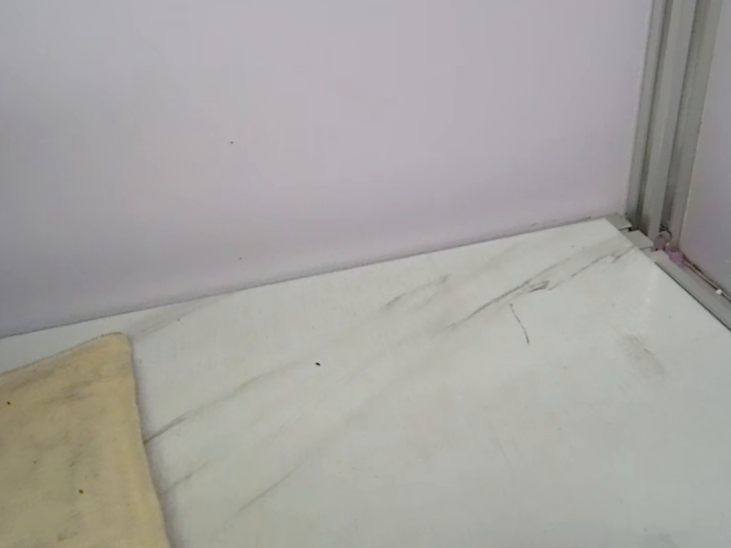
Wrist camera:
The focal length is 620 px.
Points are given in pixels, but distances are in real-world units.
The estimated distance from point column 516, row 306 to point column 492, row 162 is 0.13 meters.
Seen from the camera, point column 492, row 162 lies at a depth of 0.45 meters.
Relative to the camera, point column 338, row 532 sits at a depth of 0.25 meters.
